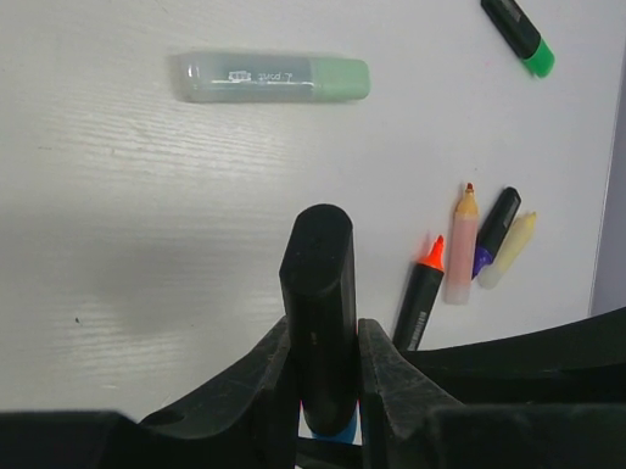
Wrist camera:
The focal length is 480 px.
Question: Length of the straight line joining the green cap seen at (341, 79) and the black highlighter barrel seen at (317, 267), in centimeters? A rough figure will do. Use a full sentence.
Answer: Taking depth into account, the green cap seen at (341, 79) and the black highlighter barrel seen at (317, 267) are 21 cm apart.

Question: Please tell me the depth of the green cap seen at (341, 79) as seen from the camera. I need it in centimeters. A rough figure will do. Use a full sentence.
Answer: The camera sees the green cap seen at (341, 79) at a depth of 28 cm.

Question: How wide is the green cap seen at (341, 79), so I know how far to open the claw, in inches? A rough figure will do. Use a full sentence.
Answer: The physical width of the green cap seen at (341, 79) comes out to 1 in.

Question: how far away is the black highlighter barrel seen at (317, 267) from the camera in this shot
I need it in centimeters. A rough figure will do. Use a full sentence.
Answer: From the lens, the black highlighter barrel seen at (317, 267) is about 10 cm away.

